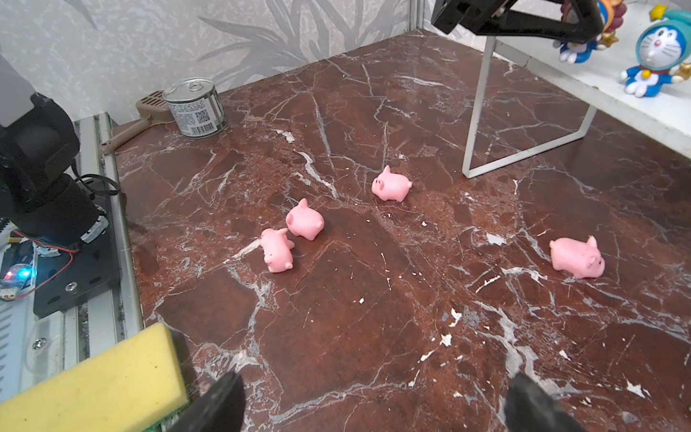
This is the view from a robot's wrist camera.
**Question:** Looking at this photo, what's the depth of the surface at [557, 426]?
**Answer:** About 68 mm from the camera.

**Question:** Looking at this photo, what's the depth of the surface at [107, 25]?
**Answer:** About 565 mm from the camera.

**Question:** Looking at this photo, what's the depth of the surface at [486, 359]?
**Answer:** About 265 mm from the camera.

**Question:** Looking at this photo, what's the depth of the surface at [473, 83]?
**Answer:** About 577 mm from the camera.

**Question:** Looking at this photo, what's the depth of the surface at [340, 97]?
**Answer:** About 590 mm from the camera.

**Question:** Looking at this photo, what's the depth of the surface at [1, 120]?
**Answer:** About 286 mm from the camera.

